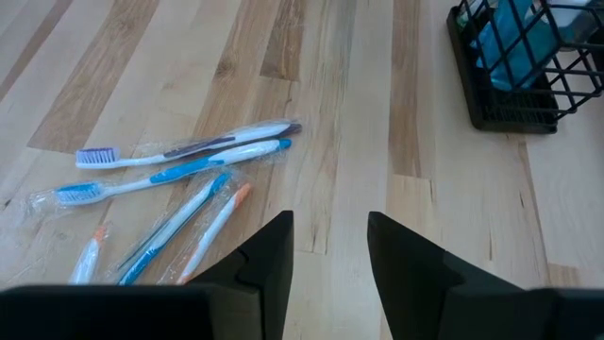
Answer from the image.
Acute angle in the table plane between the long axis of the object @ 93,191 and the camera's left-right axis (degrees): 19
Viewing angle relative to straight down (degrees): 25
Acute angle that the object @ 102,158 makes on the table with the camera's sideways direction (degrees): 16
